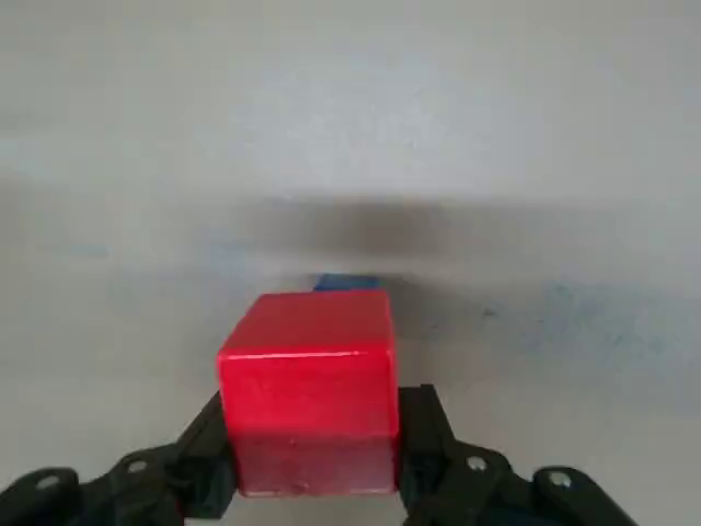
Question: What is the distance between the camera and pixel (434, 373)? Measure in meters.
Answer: 0.249

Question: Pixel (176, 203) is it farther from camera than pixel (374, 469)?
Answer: Yes

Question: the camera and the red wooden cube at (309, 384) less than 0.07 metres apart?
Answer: No

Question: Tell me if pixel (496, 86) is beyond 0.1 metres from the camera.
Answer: Yes

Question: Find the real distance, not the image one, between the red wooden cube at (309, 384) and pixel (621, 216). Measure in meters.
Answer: 0.203

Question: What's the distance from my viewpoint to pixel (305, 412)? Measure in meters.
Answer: 0.112

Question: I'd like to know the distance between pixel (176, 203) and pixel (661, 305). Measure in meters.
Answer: 0.278

